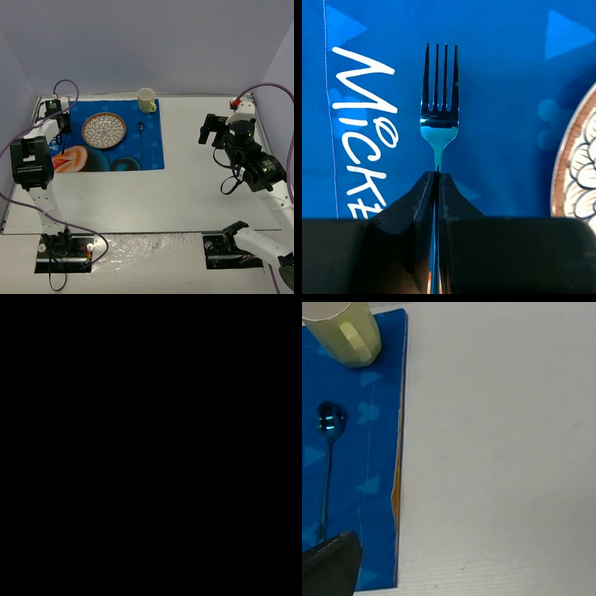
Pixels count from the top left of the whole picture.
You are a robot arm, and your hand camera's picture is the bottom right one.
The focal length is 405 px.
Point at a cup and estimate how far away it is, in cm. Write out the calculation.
Pixel: (338, 317)
Opposite edges: (315, 335), (366, 304)
Apparent span = √((366 − 315)² + (335 − 304)²) = 60 px
Real span ≈ 7.6 cm
Depth = focal length × real span / apparent span = 405 × 7.6 / 60 = 51.3 cm
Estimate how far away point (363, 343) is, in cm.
51.5
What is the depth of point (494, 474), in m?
0.492
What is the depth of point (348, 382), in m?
0.574
